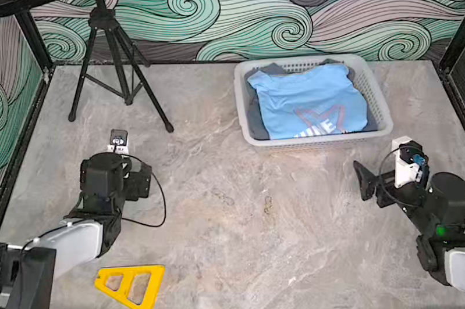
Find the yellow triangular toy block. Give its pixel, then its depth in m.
(134, 283), 0.841 m
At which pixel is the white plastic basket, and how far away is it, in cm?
(380, 122), 100.8 cm
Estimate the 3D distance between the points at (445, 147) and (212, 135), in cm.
58.4
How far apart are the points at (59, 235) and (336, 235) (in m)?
0.583
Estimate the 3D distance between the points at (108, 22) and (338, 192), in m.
0.639
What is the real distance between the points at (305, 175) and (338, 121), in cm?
14.9
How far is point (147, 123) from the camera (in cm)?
110.2
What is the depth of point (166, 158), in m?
1.033
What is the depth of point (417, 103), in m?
1.151
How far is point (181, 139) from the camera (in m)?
1.073
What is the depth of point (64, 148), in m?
1.049
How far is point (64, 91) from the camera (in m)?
1.167
